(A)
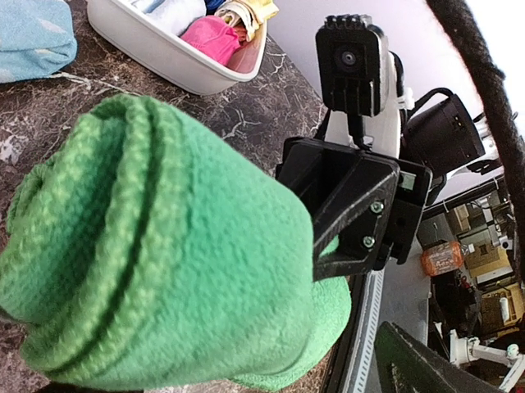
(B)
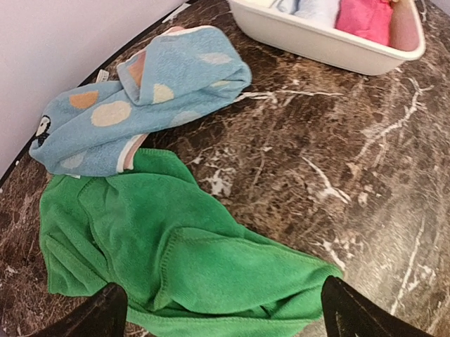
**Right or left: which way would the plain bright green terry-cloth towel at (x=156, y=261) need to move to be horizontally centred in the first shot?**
right

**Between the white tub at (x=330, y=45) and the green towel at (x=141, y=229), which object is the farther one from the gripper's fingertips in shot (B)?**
the white tub

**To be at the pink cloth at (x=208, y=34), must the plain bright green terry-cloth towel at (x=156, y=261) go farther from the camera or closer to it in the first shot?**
farther

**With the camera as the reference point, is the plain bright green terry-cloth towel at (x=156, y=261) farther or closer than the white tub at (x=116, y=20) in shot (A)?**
closer

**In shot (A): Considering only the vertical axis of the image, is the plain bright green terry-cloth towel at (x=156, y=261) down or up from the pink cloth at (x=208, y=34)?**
down

